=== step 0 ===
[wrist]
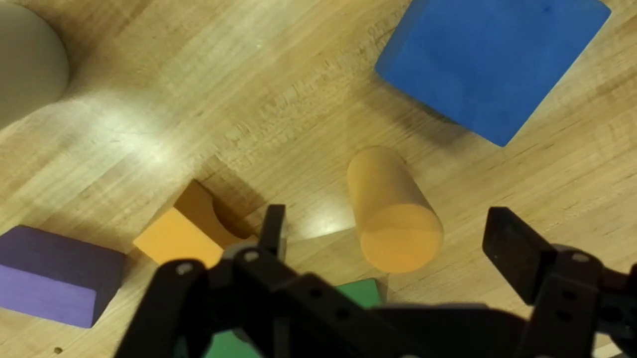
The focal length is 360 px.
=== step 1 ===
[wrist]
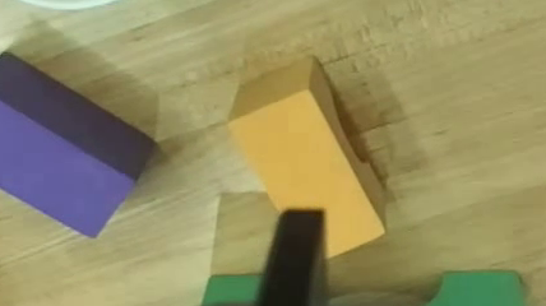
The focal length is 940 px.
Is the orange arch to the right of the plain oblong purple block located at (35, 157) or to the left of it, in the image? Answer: right
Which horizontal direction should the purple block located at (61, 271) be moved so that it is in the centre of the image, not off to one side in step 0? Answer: right
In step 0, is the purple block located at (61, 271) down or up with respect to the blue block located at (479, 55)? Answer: down
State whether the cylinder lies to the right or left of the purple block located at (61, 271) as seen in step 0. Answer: right
